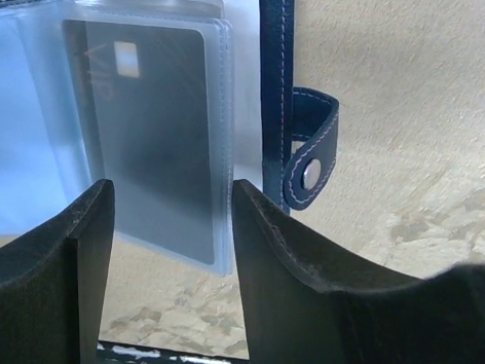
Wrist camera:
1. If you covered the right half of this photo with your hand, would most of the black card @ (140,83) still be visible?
yes
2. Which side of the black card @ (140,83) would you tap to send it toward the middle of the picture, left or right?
left
